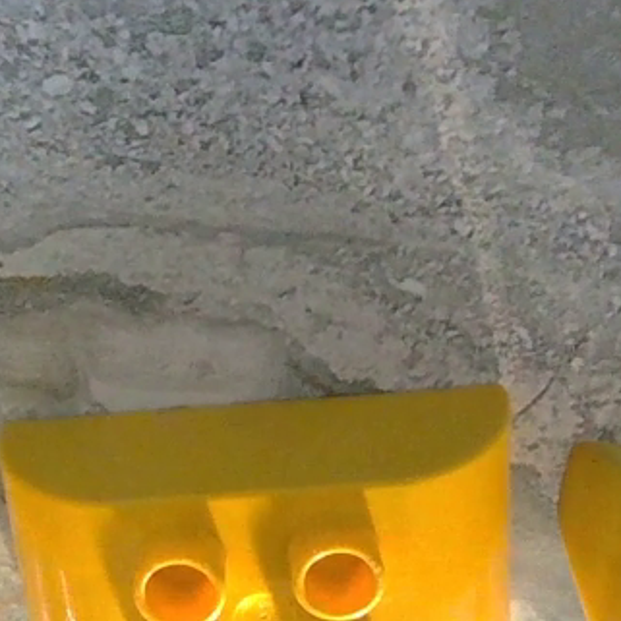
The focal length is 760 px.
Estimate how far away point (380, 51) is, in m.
0.086
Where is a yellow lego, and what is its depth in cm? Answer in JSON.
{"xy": [327, 529], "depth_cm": 7.7}
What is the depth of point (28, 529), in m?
0.086
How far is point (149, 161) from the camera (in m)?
0.089
